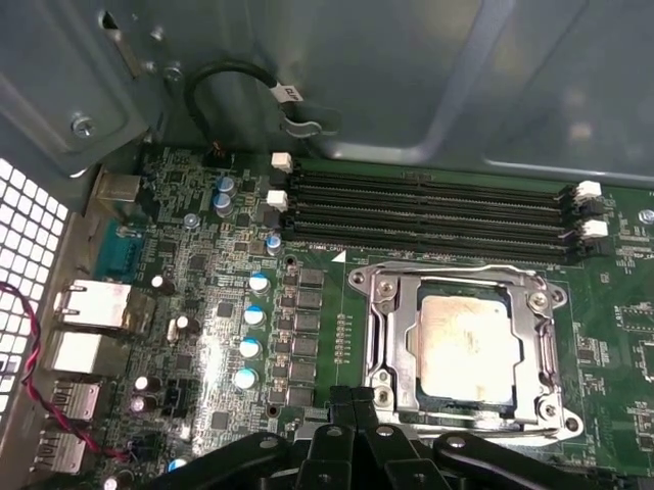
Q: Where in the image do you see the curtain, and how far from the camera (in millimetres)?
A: There isn't a curtain in this view.
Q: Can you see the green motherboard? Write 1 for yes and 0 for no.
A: 1
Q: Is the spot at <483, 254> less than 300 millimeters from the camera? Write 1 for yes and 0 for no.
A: 1
